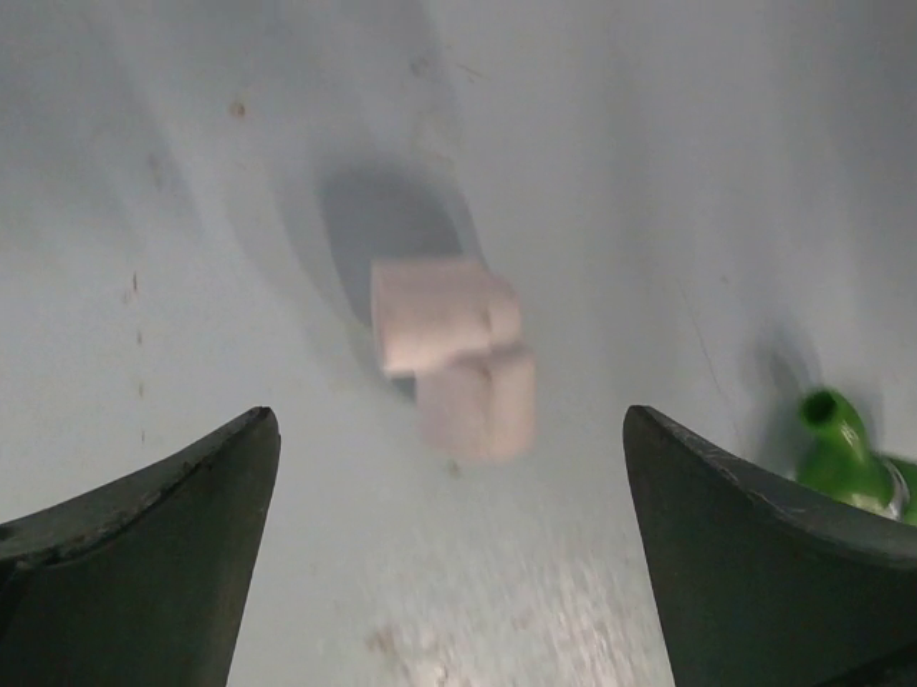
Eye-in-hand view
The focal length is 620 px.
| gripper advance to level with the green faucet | 0.04 m. |
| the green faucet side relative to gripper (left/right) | Right. |
